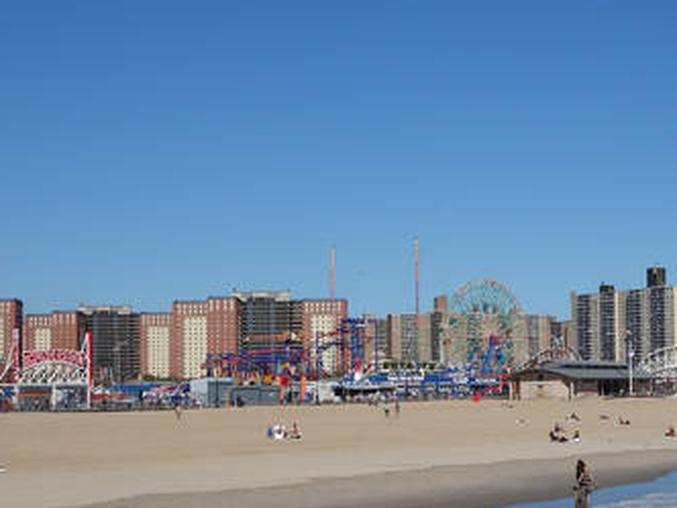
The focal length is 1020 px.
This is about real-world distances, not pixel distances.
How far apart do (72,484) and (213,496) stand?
4839 millimetres

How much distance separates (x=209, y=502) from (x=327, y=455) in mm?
15673

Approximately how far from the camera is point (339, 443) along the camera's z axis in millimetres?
54397

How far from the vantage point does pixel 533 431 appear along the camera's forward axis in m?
68.5

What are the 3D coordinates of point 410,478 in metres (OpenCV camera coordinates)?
(2.89, 8.91, 39.73)

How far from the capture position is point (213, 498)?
32125 mm

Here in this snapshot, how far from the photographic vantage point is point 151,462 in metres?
42.4

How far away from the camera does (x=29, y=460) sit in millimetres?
42246

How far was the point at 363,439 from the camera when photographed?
5812cm

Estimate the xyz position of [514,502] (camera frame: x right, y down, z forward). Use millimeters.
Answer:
(6338, 9018, 35655)

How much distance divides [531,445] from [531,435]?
8.10 m

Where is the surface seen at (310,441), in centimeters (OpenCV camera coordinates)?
(-136, 1035, 5600)

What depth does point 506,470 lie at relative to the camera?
43.8 m

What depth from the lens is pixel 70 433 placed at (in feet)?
206

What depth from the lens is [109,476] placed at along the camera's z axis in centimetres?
3656
